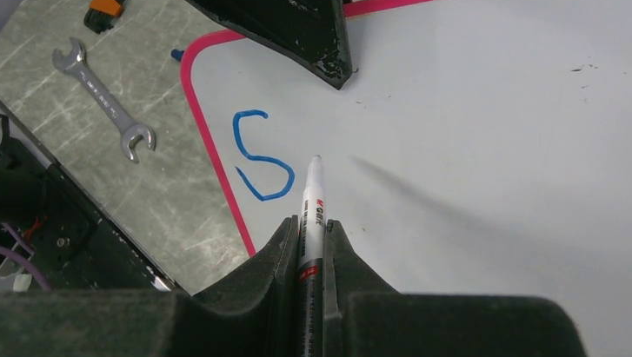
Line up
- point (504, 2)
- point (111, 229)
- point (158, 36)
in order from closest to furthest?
point (504, 2), point (111, 229), point (158, 36)

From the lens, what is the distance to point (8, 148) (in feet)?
1.648

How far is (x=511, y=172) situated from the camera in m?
0.201

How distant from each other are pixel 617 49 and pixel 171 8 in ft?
1.551

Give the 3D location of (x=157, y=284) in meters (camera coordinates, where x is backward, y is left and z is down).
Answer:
(-0.411, 0.171, 0.115)

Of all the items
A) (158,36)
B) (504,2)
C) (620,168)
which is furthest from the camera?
(158,36)

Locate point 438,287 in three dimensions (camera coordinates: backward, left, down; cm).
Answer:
(-25.1, -8.3, 7.4)

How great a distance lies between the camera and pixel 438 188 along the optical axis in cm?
21.4

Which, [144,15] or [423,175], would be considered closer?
[423,175]

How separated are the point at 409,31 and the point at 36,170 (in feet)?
1.635

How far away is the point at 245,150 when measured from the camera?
23.0 centimetres

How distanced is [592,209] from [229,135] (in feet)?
0.688

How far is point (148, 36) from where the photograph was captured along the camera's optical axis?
18.93 inches

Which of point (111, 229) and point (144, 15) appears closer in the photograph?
point (111, 229)

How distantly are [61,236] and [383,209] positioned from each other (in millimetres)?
409

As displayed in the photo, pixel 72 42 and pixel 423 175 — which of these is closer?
pixel 423 175

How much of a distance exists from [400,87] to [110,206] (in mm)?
393

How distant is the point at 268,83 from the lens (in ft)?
0.670

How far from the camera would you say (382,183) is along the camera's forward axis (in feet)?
0.724

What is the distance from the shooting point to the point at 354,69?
190mm

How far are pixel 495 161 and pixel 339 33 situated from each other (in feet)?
0.352

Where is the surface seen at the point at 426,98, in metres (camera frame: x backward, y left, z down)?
(-0.190, -0.056, -0.041)

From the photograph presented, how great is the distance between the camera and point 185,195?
0.422 meters
